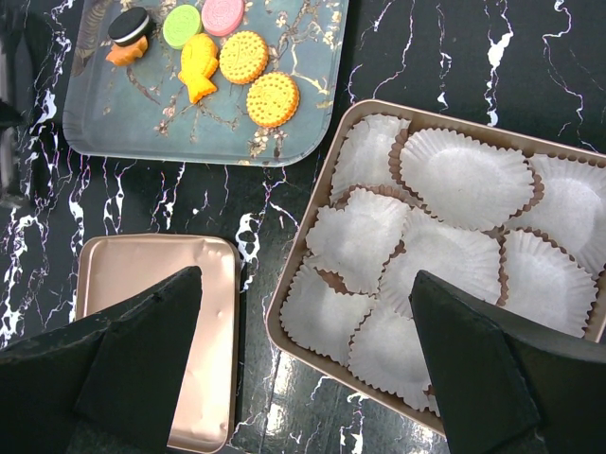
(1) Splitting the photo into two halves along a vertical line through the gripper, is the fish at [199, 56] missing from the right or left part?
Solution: right
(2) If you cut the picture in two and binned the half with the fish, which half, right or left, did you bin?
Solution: left
